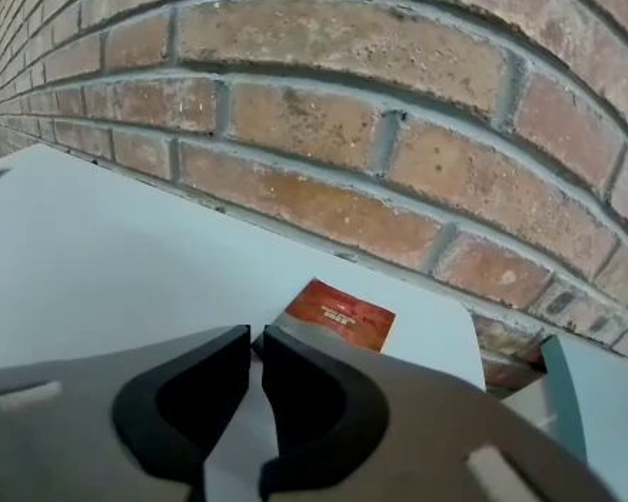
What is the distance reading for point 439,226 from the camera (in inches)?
5.94

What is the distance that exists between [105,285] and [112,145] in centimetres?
20.3

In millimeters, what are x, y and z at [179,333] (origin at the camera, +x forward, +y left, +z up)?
(108, 76, -52)

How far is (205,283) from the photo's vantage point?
0.136 m

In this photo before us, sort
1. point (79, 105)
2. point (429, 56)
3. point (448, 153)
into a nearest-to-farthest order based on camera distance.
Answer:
point (429, 56) < point (448, 153) < point (79, 105)

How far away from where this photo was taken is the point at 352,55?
9.9 centimetres

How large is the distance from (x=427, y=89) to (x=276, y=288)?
0.158m

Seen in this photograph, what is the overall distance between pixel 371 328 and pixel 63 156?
1.652 feet

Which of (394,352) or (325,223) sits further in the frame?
(325,223)

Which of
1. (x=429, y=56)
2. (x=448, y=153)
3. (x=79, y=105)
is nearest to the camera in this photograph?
(x=429, y=56)

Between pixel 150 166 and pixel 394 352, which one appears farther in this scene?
pixel 150 166

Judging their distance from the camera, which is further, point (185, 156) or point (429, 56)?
point (185, 156)

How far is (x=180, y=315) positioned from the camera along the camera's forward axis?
115mm

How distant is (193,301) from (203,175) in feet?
0.382

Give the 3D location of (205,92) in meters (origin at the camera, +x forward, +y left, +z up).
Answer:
(0.125, 0.079, 0.124)

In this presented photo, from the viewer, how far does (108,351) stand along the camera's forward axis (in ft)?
0.272

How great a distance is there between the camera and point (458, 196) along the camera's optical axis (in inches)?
5.33

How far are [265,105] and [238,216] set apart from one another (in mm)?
102

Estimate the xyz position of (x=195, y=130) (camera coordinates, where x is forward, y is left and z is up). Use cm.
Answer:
(14.6, 9.8, 10.3)

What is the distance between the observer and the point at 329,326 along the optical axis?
146mm

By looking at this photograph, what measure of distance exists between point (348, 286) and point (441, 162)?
10.7 cm

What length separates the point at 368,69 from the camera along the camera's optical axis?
0.338 ft

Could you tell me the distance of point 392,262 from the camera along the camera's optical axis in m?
0.178
